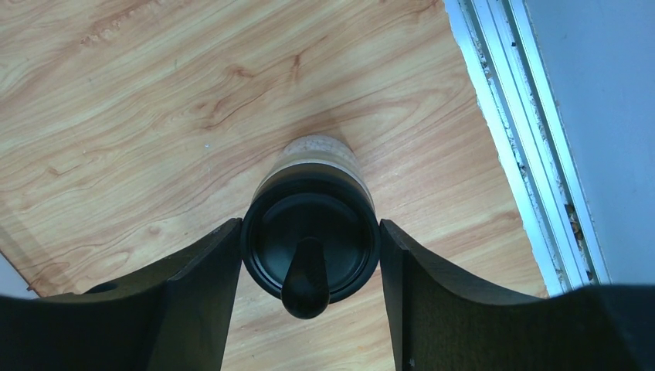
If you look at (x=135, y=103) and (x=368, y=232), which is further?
(x=135, y=103)

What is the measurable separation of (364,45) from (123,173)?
0.651 feet

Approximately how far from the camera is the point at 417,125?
0.776 feet

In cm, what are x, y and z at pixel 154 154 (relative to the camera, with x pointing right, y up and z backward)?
(-12.5, 2.1, -24.3)

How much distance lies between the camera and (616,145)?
0.779ft

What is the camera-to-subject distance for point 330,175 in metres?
0.137

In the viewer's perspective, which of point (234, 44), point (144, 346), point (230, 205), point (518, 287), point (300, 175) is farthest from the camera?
point (518, 287)

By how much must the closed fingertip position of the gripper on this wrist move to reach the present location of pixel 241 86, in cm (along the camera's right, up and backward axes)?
(-5.1, 8.6, -8.0)

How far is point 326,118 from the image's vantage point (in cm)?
23.5

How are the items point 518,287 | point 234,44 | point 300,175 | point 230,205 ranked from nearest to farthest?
point 300,175 < point 234,44 < point 230,205 < point 518,287

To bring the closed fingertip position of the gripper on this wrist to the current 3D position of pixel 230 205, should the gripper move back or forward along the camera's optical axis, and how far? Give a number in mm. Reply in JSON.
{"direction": "forward", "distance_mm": 105}

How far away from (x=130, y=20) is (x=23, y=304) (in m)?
0.232

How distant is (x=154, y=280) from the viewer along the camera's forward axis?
0.079 metres

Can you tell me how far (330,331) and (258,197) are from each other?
0.649ft

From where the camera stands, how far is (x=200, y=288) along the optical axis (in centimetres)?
9.5

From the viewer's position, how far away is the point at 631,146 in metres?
0.226

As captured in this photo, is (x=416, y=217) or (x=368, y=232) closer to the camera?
(x=368, y=232)

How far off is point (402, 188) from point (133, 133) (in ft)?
0.659

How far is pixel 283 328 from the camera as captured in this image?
28.7cm

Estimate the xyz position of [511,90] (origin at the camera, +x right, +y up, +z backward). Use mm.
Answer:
(147, 73, -258)

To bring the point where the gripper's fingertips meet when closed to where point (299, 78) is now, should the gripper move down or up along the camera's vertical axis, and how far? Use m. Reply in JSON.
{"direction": "up", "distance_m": 0.092}

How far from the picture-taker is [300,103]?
23.2cm

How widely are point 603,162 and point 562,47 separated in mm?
97

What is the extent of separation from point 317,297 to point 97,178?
8.83 inches

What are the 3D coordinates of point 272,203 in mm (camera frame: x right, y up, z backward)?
(-21, -8, -134)

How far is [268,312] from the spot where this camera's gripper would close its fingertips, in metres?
0.166

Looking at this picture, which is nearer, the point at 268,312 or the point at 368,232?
the point at 368,232
